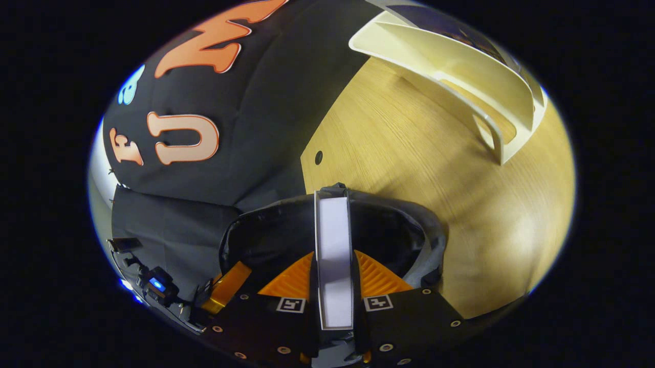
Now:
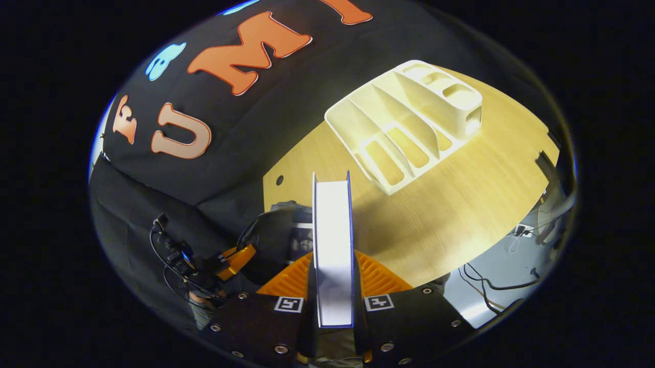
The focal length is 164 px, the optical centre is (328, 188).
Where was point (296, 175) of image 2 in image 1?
[337, 147]
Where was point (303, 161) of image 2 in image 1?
[343, 127]
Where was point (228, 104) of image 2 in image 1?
[220, 85]
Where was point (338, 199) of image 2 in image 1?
moved
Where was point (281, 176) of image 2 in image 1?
[320, 151]
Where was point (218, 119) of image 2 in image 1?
[216, 105]
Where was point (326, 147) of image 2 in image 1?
[370, 102]
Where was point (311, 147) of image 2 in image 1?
[349, 106]
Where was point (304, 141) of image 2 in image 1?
[338, 103]
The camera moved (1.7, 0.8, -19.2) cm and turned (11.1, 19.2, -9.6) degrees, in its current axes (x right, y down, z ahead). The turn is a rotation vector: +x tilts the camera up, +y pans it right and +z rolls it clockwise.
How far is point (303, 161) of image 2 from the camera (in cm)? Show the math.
In image 1: (343, 127)
Lens distortion: too large to triangulate
Depth by eye: about 69.2 cm
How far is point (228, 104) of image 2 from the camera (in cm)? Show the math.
In image 1: (220, 85)
Lens distortion: too large to triangulate
Depth by eye: about 45.4 cm
